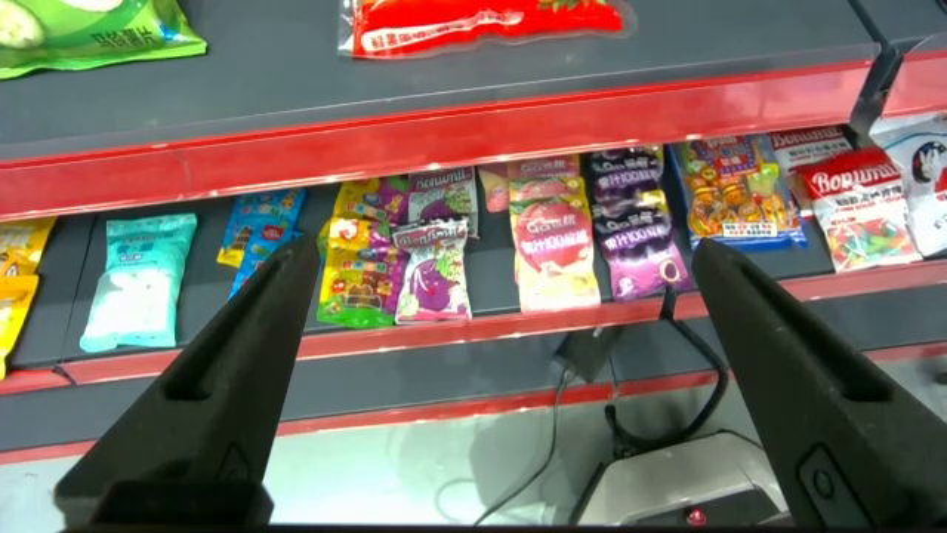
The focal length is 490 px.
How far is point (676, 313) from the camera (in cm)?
70.4
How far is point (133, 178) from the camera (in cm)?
32.5
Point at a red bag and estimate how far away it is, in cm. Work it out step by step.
Pixel: (400, 28)
Endpoints: (348, 29), (625, 29)
Apparent span = 625 - 348 = 277 px
Physical span ≈ 18.3 cm
Depth = focal length × physical span / apparent span = 490 × 18.3 / 277 = 32.4 cm
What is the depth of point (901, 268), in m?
0.692
